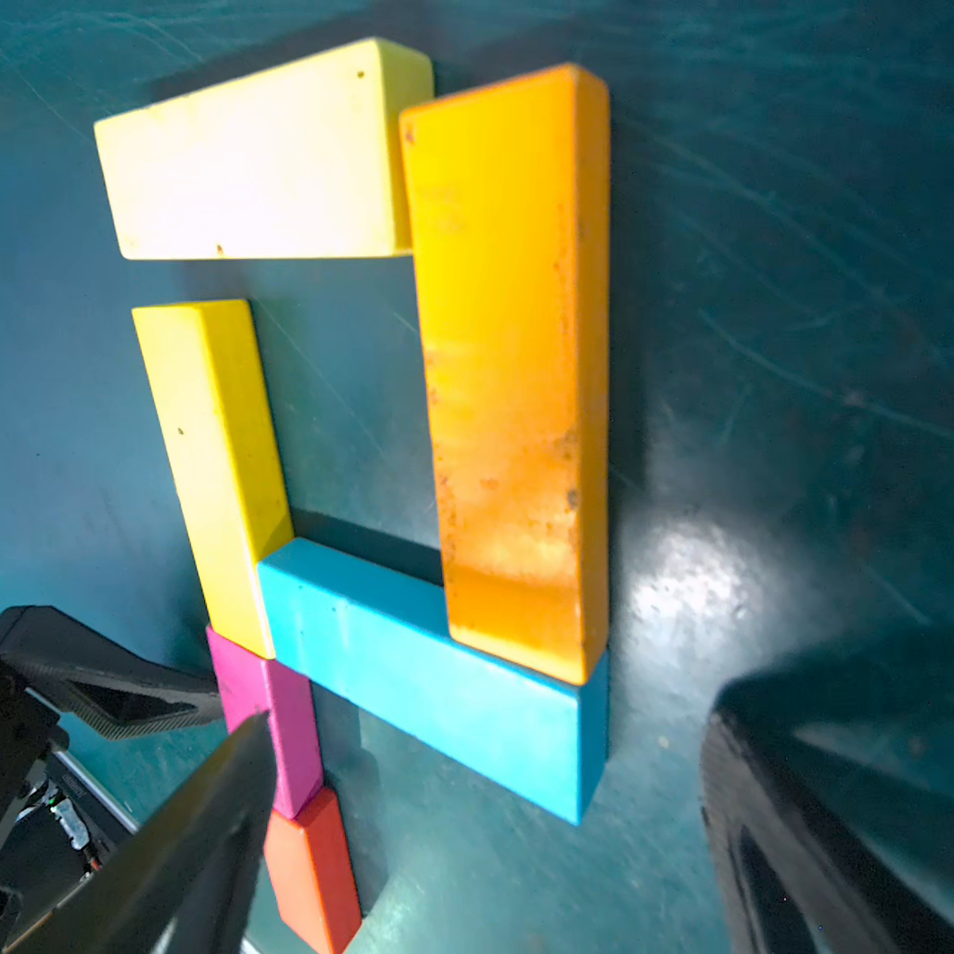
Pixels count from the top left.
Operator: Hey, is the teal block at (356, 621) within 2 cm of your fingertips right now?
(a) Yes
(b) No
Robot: (b)
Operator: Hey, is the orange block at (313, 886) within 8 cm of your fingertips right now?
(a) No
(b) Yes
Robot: (a)
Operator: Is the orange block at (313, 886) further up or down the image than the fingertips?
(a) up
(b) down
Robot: (b)
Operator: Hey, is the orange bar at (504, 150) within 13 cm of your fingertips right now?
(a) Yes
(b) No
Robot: (a)
